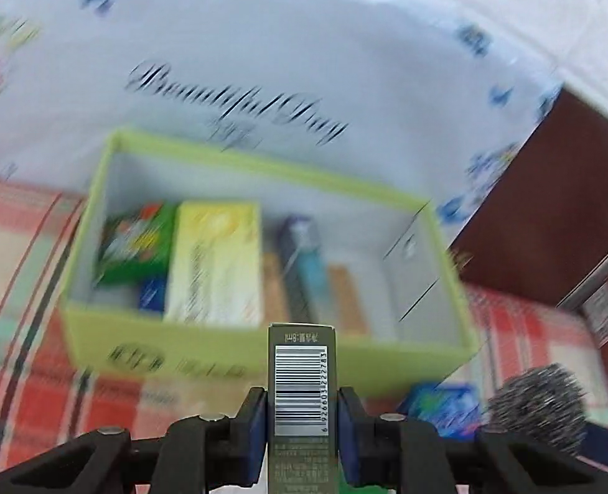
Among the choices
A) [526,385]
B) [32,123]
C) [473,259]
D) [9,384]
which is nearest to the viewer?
[526,385]

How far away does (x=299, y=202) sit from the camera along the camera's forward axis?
1.303 feet

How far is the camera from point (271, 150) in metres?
0.375

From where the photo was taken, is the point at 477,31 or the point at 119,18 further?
the point at 477,31

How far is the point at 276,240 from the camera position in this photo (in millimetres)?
408

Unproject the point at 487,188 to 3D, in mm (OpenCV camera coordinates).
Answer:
(171, -57, 407)

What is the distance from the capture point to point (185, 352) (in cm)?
27.2

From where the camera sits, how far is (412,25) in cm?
29.8

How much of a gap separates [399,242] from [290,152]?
14.1cm

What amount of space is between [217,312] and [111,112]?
184 millimetres

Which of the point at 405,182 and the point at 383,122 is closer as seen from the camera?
the point at 383,122

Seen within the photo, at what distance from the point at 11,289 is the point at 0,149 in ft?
0.462

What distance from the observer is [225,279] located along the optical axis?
328 millimetres

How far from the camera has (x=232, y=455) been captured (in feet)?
0.296

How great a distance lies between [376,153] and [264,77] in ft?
0.373

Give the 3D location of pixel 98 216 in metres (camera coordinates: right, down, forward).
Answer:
(-0.148, -0.024, 0.311)

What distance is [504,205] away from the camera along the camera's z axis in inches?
16.58

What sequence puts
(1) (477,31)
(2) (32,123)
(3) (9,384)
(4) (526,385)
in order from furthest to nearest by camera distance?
(2) (32,123) → (1) (477,31) → (3) (9,384) → (4) (526,385)

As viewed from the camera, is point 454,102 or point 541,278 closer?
point 454,102

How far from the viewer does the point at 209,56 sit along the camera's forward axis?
12.26 inches

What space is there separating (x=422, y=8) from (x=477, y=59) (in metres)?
0.059

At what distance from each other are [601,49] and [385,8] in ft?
0.667

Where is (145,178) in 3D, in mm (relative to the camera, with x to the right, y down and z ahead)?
(-129, -57, 359)
